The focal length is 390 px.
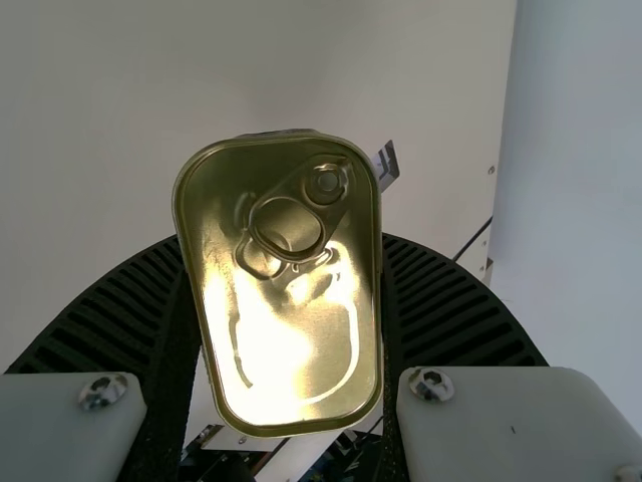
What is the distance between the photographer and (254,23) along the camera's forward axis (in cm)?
23.4

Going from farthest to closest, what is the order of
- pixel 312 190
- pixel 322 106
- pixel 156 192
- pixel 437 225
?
pixel 437 225 → pixel 322 106 → pixel 156 192 → pixel 312 190

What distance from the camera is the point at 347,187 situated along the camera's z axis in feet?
0.35

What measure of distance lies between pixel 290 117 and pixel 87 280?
0.589ft

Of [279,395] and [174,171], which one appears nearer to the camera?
[279,395]

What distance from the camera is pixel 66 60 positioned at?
18.4 cm

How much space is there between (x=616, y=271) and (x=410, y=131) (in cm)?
50.3

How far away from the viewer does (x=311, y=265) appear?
0.11 meters

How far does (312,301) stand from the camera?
112mm

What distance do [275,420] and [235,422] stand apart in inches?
0.47

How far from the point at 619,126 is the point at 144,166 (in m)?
0.53

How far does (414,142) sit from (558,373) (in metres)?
0.39

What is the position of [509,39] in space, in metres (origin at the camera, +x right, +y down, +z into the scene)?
(0.214, -0.221, 0.440)

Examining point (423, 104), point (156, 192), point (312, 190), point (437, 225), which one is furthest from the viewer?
point (437, 225)

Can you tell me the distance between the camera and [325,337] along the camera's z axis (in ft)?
0.38

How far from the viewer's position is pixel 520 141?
2.004 ft

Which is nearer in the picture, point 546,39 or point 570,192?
point 546,39

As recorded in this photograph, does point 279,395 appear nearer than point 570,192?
Yes

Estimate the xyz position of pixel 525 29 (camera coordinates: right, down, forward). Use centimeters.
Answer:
(24.8, -24.9, 47.1)

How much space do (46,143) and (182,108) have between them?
0.07 metres

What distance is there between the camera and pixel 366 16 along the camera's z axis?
0.945 ft

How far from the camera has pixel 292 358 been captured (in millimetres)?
115

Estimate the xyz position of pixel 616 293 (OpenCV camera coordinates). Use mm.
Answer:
(530, 106, 694)
